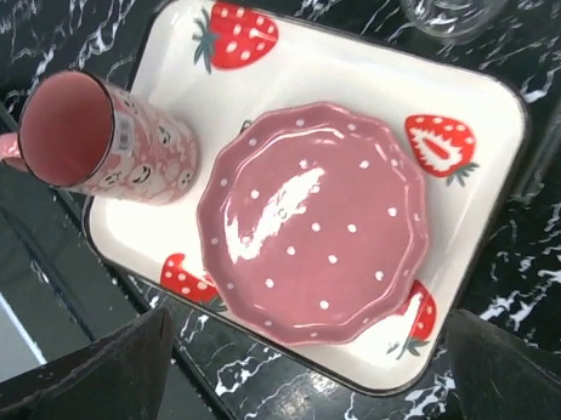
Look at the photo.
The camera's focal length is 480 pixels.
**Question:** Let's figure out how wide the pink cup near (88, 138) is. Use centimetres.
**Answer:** ~8.0 cm

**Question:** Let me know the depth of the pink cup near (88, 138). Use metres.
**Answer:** ~0.335 m

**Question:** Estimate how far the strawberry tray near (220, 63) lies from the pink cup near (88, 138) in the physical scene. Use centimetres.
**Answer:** ~15.3 cm

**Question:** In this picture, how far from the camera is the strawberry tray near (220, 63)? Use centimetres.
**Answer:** ~43.2 cm

